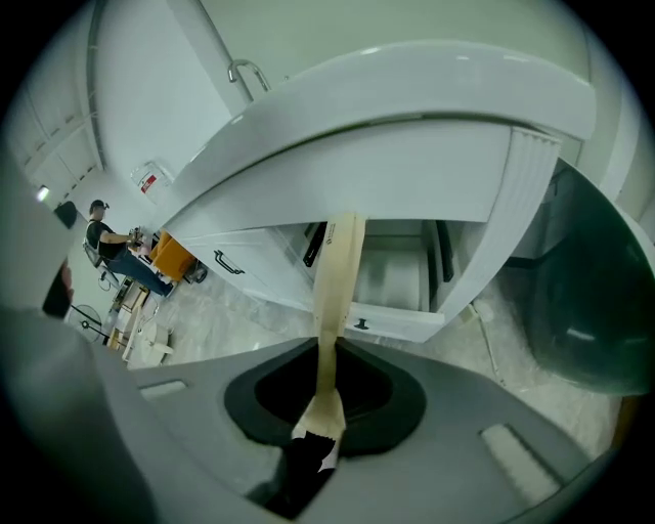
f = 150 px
Question: What's farther from the viewpoint: the pale flat stick located at (337,270) or the open drawer located at (393,319)?
Answer: The open drawer.

Question: Let me know the depth of the surface at (368,162). Round it.
Answer: Approx. 11 cm.

Question: Of the surface at (341,307) and the surface at (264,305), which lies nearer to the camera?
Answer: The surface at (341,307).

Question: In this picture, how far from the camera is the surface at (248,179)? Round it.
Answer: Approx. 16 cm.

Question: Quick one: depth of the surface at (380,242)? Round it.
Answer: Approx. 43 cm.

